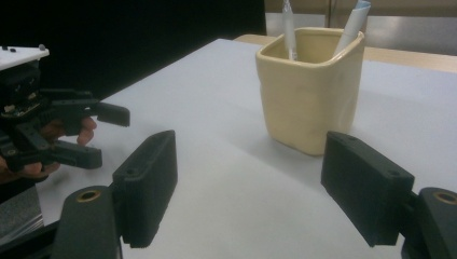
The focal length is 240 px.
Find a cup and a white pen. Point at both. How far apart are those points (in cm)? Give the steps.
Cup: at (308, 85), depth: about 20.1 cm
White pen: at (288, 14), depth: about 24.4 cm
Offset in the image plane: about 8.3 cm
Depth offset = 24.4 - 20.1 = 4.3 cm
Straight-line distance = sqrt(offset in the image plane^2 + depth offset^2) = sqrt(8.3^2 + 4.3^2) = 9.3 cm
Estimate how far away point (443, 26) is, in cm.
186.0
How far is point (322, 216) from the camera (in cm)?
20.8
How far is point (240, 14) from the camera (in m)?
1.373
